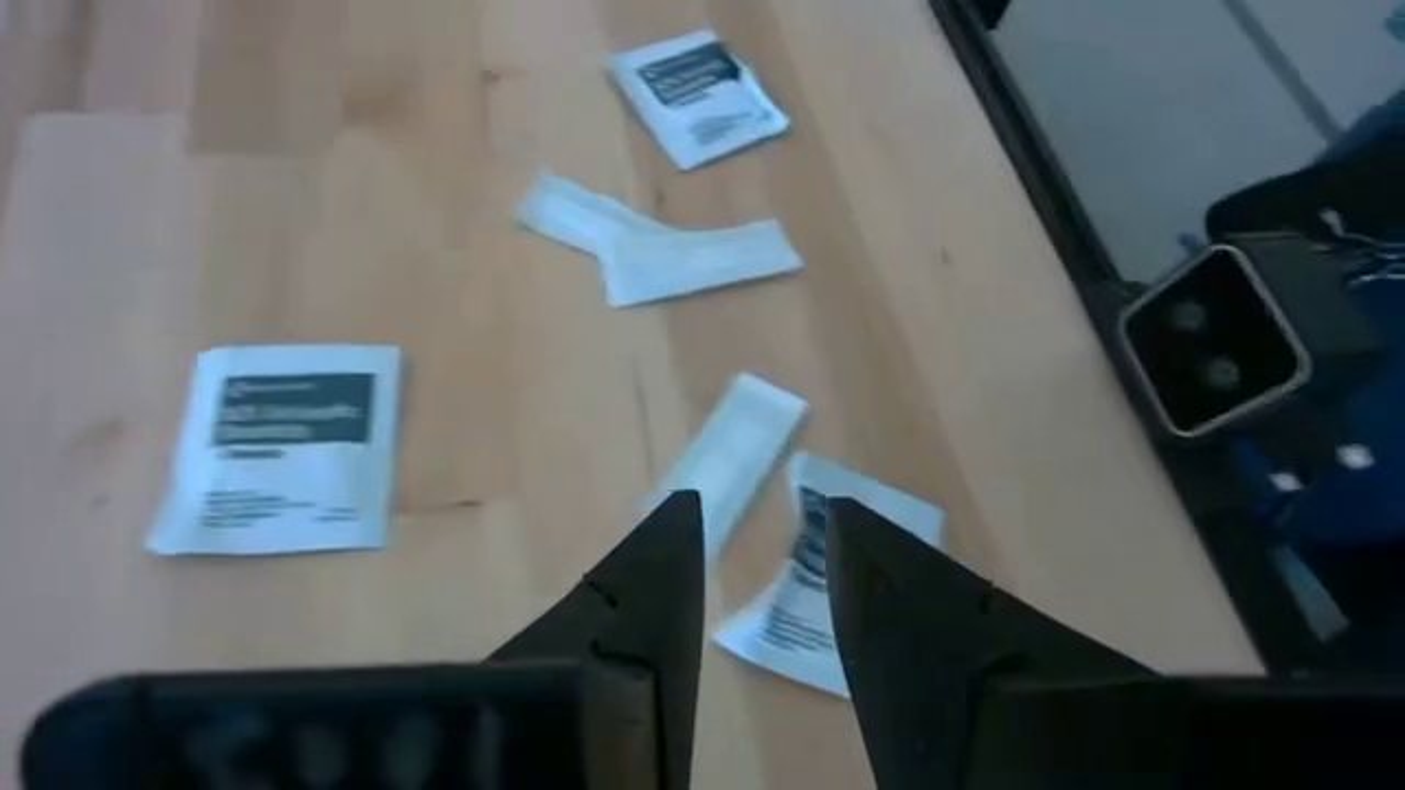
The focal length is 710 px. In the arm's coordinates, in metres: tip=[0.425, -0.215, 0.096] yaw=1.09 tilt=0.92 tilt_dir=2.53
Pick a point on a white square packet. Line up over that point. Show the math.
White square packet: at (789, 622)
Going straight down, the gripper lands at: (700, 639)
Gap right in the image ≈ 0.021 m
Gap up in the image ≈ 0.004 m
Image right, in the arm's axes = (cos(yaw), sin(yaw)) = (cos(1.09), sin(1.09)) = (0.462, 0.887)
Image up, in the arm's axes = (-sin(yaw), cos(yaw)) = (-0.887, 0.462)
Move = gap right · image right + gap up · image up = 0.021 · (0.462, 0.887) + 0.004 · (-0.887, 0.462) = (0.006, 0.020) m
Goal = tip + move = (0.425, -0.215) + (0.006, 0.020) = (0.431, -0.195) m
Distance to move = √(0.006² + 0.020²) = 0.021 m
Already lined up (within 0.02 m)? 0.021 ≥ 0.02, so no
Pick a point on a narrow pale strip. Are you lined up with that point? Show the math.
Narrow pale strip: at (732, 448)
Going straight down, the gripper lands at: (700, 639)
Gap right in the image ≈ 0.007 m
Gap up in the image ≈ 0.050 m
Image right, in the arm's axes = (cos(yaw), sin(yaw)) = (cos(1.09), sin(1.09)) = (0.462, 0.887)
Image up, in the arm's axes = (-sin(yaw), cos(yaw)) = (-0.887, 0.462)
Move = gap right · image right + gap up · image up = 0.007 · (0.462, 0.887) + 0.050 · (-0.887, 0.462) = (-0.041, 0.029) m
Goal = tip + move = (0.425, -0.215) + (-0.041, 0.029) = (0.384, -0.186) m
Distance to move = √((-0.041)² + 0.029²) = 0.050 m
Lined up (within 0.02 m)? 0.050 ≥ 0.02, so no
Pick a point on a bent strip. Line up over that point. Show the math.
Bent strip: at (655, 242)
Going straight down, the gripper lands at: (700, 639)
Gap right in the image ≈ -0.017 m
Gap up in the image ≈ 0.117 m
Image right, in the arm's axes = (cos(yaw), sin(yaw)) = (cos(1.09), sin(1.09)) = (0.462, 0.887)
Image up, in the arm's axes = (-sin(yaw), cos(yaw)) = (-0.887, 0.462)
Move = gap right · image right + gap up · image up = -0.017 · (0.462, 0.887) + 0.117 · (-0.887, 0.462) = (-0.112, 0.039) m
Goal = tip + move = (0.425, -0.215) + (-0.112, 0.039) = (0.313, -0.176) m
Distance to move = √((-0.112)² + 0.039²) = 0.119 m
Already lined up (within 0.02 m)? 0.119 ≥ 0.02, so no
